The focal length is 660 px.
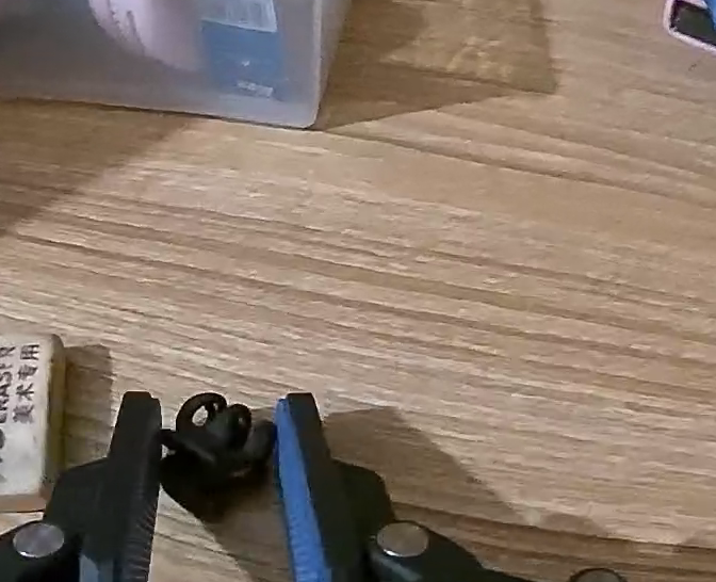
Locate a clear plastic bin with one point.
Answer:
[308, 15]

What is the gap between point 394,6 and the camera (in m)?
0.246

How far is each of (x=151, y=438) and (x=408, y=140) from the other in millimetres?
125

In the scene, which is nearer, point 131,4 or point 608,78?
point 131,4

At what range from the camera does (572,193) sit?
18.4 cm

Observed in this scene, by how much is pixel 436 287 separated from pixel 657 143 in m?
0.104

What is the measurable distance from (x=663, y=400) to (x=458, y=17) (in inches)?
6.58

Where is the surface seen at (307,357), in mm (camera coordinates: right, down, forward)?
(-11, 15, 145)

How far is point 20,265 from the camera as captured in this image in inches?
6.12

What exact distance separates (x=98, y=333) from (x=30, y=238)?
0.040 meters

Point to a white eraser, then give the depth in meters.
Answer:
[4, 421], 0.116 meters

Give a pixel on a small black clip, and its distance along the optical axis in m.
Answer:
(216, 445), 0.118 m

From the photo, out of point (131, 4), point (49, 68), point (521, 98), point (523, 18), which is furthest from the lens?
point (523, 18)

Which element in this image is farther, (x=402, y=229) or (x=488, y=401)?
(x=402, y=229)

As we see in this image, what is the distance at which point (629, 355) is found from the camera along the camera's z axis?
0.493 ft

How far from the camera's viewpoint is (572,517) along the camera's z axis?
12.6cm

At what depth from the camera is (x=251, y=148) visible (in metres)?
0.188

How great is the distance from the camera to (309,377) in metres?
0.142

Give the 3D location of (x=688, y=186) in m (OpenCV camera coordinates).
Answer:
(0.107, -0.031, 0.189)

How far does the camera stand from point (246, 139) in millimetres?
191
